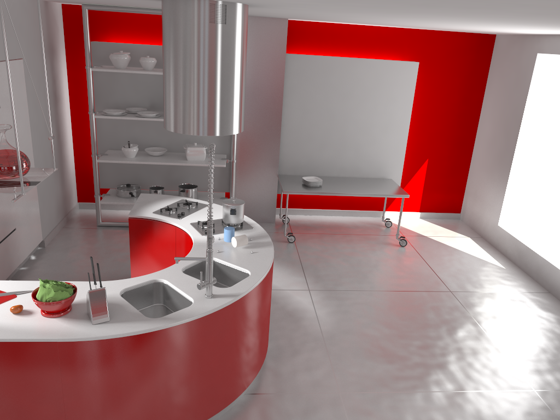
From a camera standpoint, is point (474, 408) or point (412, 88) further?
point (412, 88)

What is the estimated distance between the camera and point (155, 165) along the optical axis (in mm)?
6254

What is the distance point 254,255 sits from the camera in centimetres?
353

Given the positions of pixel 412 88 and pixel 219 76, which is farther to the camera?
pixel 412 88

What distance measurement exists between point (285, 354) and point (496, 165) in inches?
159

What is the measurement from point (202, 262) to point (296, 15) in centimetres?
268

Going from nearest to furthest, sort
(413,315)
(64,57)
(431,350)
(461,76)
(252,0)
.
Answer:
1. (252,0)
2. (431,350)
3. (413,315)
4. (64,57)
5. (461,76)

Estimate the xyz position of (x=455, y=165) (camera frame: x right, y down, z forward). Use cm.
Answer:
(252, -64, 695)

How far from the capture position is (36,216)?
5231 millimetres

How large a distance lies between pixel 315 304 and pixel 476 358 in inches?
57.6

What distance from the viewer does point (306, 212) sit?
22.9 ft

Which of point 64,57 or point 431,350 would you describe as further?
point 64,57

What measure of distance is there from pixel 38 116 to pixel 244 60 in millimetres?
2749

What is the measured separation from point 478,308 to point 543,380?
1.06 metres

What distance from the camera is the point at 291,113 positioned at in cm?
619

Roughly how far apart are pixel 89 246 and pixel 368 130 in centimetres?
372

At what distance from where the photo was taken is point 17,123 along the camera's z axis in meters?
4.69

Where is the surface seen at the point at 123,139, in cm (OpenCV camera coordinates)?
(-197, -89, 610)

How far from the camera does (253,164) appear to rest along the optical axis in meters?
6.29

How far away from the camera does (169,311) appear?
10.2 ft

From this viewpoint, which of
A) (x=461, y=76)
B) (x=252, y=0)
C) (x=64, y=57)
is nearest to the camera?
(x=252, y=0)

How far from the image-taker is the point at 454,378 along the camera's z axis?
374cm

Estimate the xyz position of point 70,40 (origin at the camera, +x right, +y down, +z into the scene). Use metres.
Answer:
(-2.56, -2.08, 5.93)
